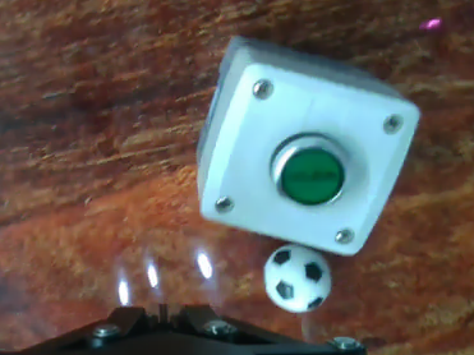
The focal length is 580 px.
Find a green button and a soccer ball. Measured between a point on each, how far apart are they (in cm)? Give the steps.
Green button: at (312, 180), depth ≈ 22.1 cm
Soccer ball: at (298, 272), depth ≈ 29.8 cm
Gap across the image ≈ 5.2 cm
Depth gap = 29.8 - 22.1 = 7.7 cm
Distance = sqrt(gap across the image^2 + depth gap^2) = sqrt(5.2^2 + 7.7^2) = 9.3 cm
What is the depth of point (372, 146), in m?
0.227
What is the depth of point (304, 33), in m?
0.285
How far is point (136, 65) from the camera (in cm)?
29.2
